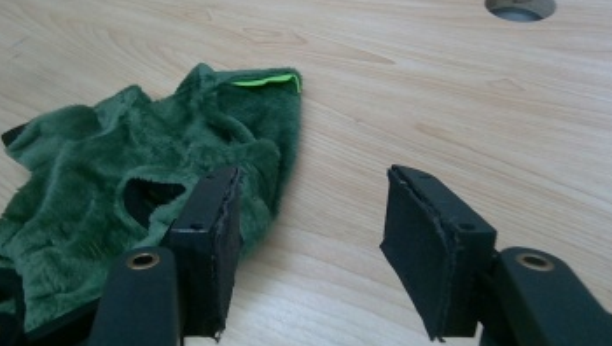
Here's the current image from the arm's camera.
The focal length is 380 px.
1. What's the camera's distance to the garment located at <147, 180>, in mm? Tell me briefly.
The garment located at <147, 180> is at a depth of 191 millimeters.
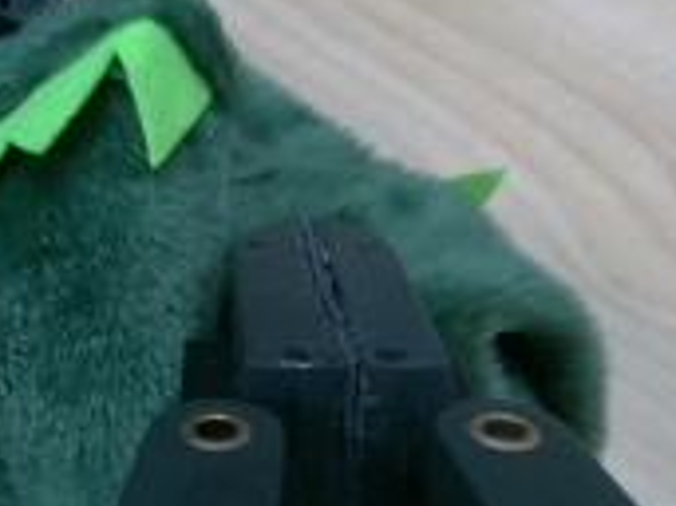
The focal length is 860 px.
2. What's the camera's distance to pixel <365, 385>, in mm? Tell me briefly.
Pixel <365, 385> is at a depth of 80 millimeters.
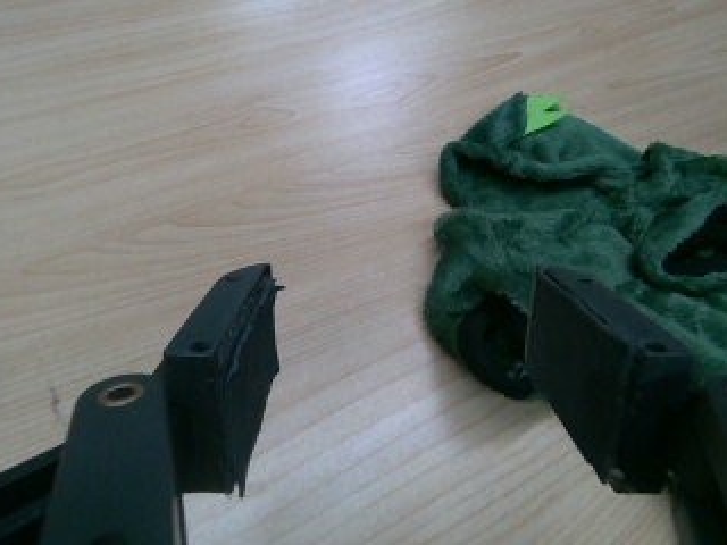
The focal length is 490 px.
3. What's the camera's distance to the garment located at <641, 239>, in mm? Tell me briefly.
The garment located at <641, 239> is at a depth of 229 millimeters.
